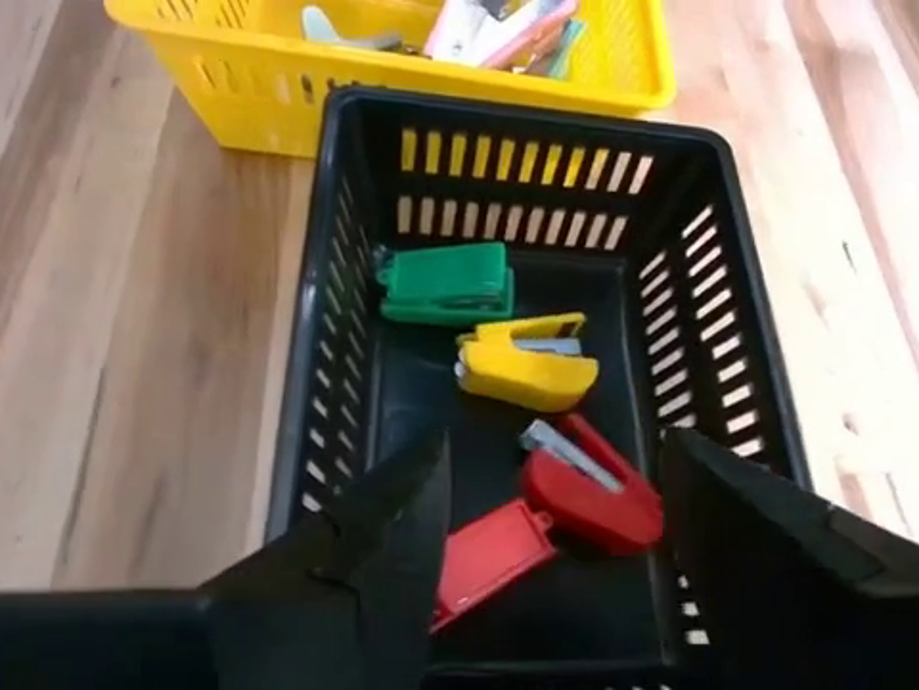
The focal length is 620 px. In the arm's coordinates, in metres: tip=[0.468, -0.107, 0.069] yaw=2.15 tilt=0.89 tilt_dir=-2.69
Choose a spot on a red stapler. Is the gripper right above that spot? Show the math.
Red stapler: at (594, 485)
Going straight down, the gripper lands at: (515, 523)
Gap right in the image ≈ 0.021 m
Gap up in the image ≈ 0.012 m
Image right, in the arm's axes = (cos(yaw), sin(yaw)) = (cos(2.15), sin(2.15)) = (-0.547, 0.837)
Image up, in the arm's axes = (-sin(yaw), cos(yaw)) = (-0.837, -0.547)
Move = gap right · image right + gap up · image up = 0.021 · (-0.547, 0.837) + 0.012 · (-0.837, -0.547) = (-0.022, 0.011) m
New position = tip + move = (0.468, -0.107) + (-0.022, 0.011) = (0.446, -0.096) m
Length of the move = √((-0.022)² + 0.011²) = 0.025 m
Lined up (within 0.02 m)? 0.025 ≥ 0.02, so no
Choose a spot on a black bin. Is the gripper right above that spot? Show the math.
Black bin: at (695, 288)
Going straight down, the gripper lands at: (515, 523)
Gap right in the image ≈ 0.050 m
Gap up in the image ≈ 0.065 m
Image right, in the arm's axes = (cos(yaw), sin(yaw)) = (cos(2.15), sin(2.15)) = (-0.547, 0.837)
Image up, in the arm's axes = (-sin(yaw), cos(yaw)) = (-0.837, -0.547)
Move = gap right · image right + gap up · image up = 0.050 · (-0.547, 0.837) + 0.065 · (-0.837, -0.547) = (-0.082, 0.006) m
New position = tip + move = (0.468, -0.107) + (-0.082, 0.006) = (0.386, -0.101) m
Length of the move = √((-0.082)² + 0.006²) = 0.082 m
Lined up (within 0.02 m)? 0.082 ≥ 0.02, so no
